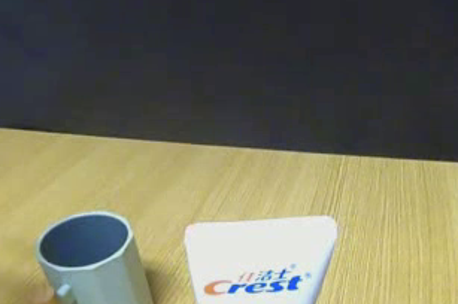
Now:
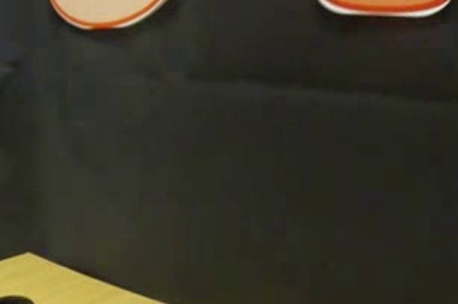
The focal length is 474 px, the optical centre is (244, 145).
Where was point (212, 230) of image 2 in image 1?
[115, 68]
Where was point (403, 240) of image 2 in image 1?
[249, 50]
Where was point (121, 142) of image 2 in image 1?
[34, 16]
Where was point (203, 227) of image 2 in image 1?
[108, 67]
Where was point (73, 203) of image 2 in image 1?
[9, 74]
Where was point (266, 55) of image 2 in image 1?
out of view
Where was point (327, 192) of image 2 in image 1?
[187, 22]
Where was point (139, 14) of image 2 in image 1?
out of view
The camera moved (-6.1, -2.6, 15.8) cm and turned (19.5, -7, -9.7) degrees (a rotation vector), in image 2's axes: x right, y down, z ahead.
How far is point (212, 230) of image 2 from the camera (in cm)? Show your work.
Match in image 1: (115, 68)
Lens distortion: too large to triangulate
Depth ≈ 49.9 cm
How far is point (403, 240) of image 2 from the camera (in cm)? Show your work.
Match in image 1: (249, 50)
Lens distortion: too large to triangulate
Depth ≈ 39.6 cm
